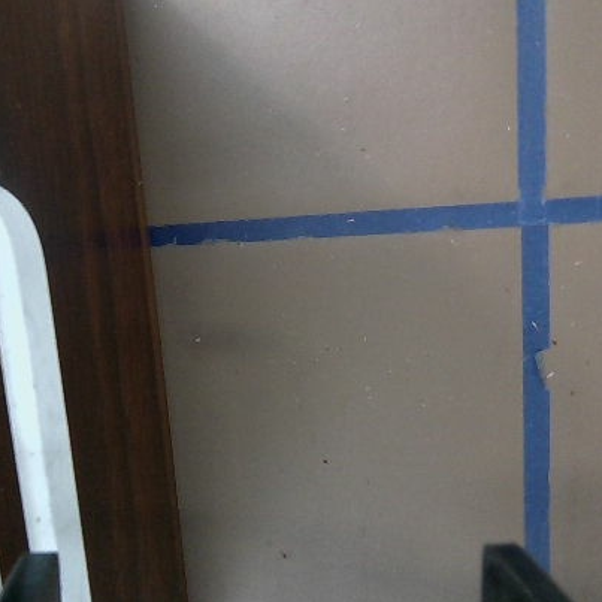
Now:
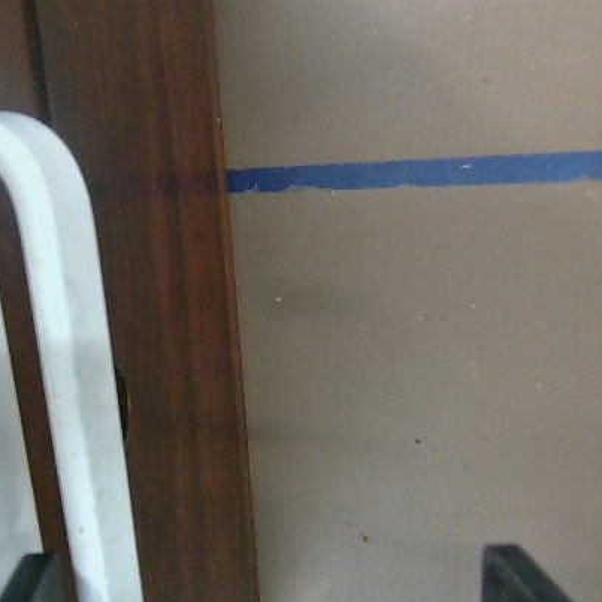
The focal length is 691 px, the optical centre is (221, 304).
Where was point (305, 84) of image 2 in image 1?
[214, 152]
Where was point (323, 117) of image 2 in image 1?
[231, 180]
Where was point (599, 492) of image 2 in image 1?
[479, 494]
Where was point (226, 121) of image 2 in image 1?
[147, 184]
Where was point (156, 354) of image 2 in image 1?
[90, 388]
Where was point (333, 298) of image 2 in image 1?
[246, 336]
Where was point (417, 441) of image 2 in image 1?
[325, 461]
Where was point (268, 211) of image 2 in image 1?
[186, 261]
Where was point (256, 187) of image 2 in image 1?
[175, 241]
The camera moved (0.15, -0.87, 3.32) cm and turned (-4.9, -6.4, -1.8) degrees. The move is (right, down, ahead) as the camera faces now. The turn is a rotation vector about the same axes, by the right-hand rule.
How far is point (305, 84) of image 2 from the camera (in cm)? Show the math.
Same point in image 1: (214, 152)
Lens distortion: small
With the camera's turn undone = (214, 152) rotated by (4.9, 6.4, 1.8) degrees = (298, 89)
Shift in x = 298 - 305 = -7 px, too small to triangulate
Depth by eye ≈ 25.7 cm
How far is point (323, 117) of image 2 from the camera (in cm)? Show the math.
Same point in image 1: (231, 180)
Lens distortion: small
With the camera's turn undone = (231, 180) rotated by (4.9, 6.4, 1.8) degrees = (315, 118)
Shift in x = 315 - 323 = -8 px, too small to triangulate
Depth by eye ≈ 25.7 cm
